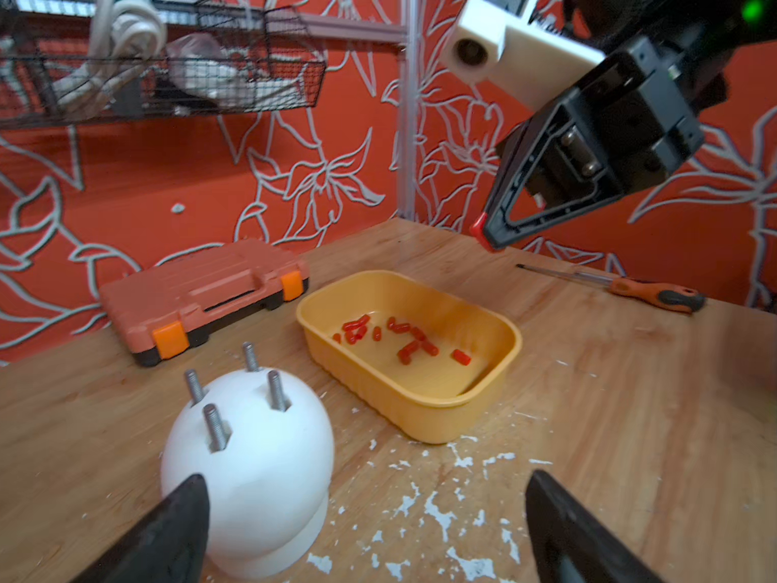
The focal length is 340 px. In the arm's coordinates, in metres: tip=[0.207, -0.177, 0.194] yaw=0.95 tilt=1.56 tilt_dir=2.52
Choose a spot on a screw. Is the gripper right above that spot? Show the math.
Screw: pixel (214, 422)
Spot straight below the gripper: below the picture
Error right in the picture ≈ -0.089 m
Error up in the picture ≈ 0.080 m
Picture right, in the arm's axes = (cos(yaw), sin(yaw)) = (cos(0.95), sin(0.95)) = (0.582, 0.813)
Picture up, in the arm's axes = (-sin(yaw), cos(yaw)) = (-0.813, 0.582)
Move = error right × picture right + error up × picture up = -0.089 × (0.582, 0.813) + 0.080 × (-0.813, 0.582) = (-0.117, -0.026) m
Target = tip + move = (0.207, -0.177) + (-0.117, -0.026) = (0.090, -0.203) m
Distance to move = √((-0.117)² + (-0.026)²) = 0.120 m
Lined up (within 0.02 m)? 0.120 ≥ 0.02, so no
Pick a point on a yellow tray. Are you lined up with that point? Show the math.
Yellow tray: pixel (437, 407)
Spot straight below the gripper: below the picture
Error right in the picture ≈ 0.054 m
Error up in the picture ≈ 0.150 m
Picture right, in the arm's axes = (cos(yaw), sin(yaw)) = (cos(0.95), sin(0.95)) = (0.582, 0.813)
Picture up, in the arm's axes = (-sin(yaw), cos(yaw)) = (-0.813, 0.582)
Move = error right × picture right + error up × picture up = 0.054 × (0.582, 0.813) + 0.150 × (-0.813, 0.582) = (-0.091, 0.131) m
Target = tip + move = (0.207, -0.177) + (-0.091, 0.131) = (0.116, -0.046) m
Distance to move = √((-0.091)² + 0.131²) = 0.160 m
Lined up (within 0.02 m)? 0.160 ≥ 0.02, so no
